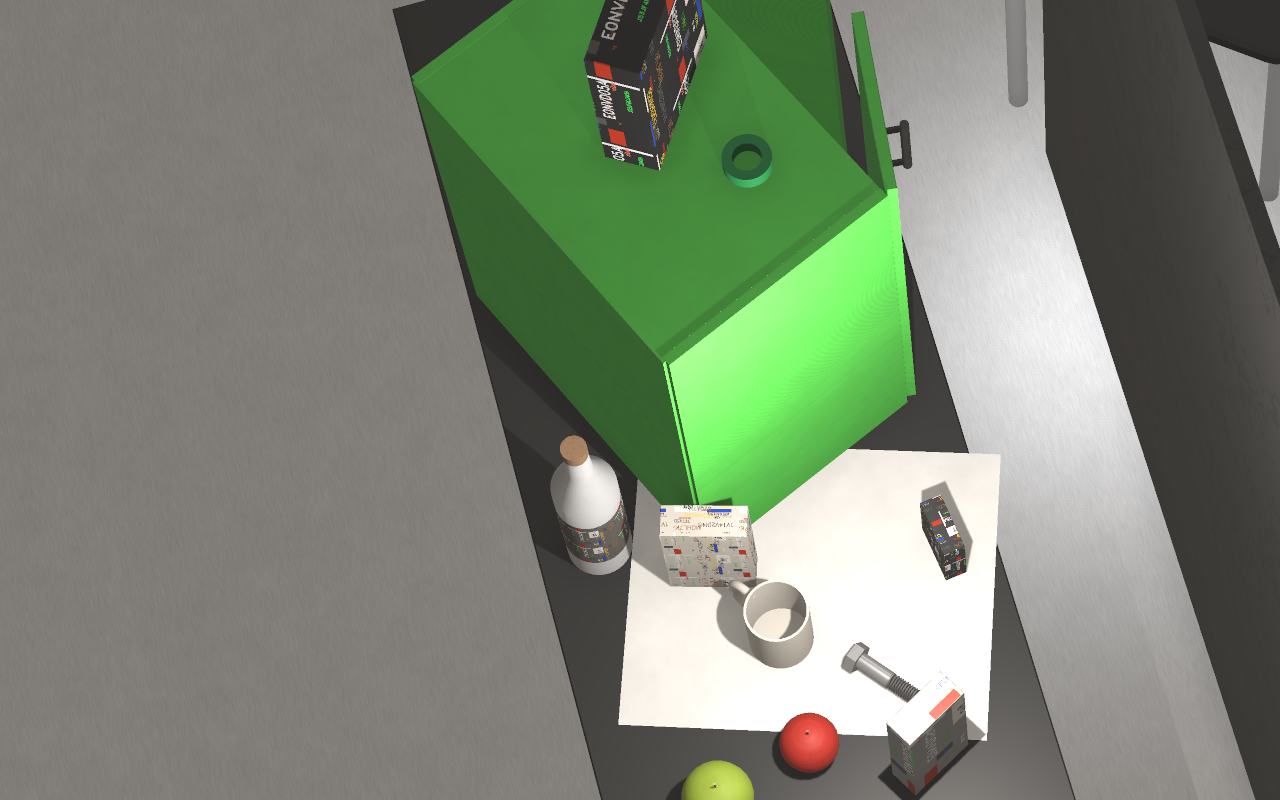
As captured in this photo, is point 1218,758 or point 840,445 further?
point 1218,758

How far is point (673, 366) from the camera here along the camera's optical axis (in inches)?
191.90

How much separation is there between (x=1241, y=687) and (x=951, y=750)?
2.905 ft

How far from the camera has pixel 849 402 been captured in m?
5.313

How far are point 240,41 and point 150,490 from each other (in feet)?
2.305

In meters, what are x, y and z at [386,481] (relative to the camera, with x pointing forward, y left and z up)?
(6.475, 0.352, -0.113)

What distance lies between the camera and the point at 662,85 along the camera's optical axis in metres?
4.853

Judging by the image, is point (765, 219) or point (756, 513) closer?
point (765, 219)

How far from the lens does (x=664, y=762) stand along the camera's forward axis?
5301 mm

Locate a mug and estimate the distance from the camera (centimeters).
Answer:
[776, 621], 535.0 centimeters

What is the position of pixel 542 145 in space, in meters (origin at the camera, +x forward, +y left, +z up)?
(4.974, 0.104, 0.272)

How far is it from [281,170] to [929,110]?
0.929 meters

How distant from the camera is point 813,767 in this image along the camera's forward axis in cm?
524.2

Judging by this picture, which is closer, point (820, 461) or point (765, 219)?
point (765, 219)

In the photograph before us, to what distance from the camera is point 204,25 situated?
6773mm

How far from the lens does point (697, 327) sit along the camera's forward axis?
4878 mm

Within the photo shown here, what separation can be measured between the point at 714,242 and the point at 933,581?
2.082 feet

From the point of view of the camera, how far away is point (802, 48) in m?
5.248
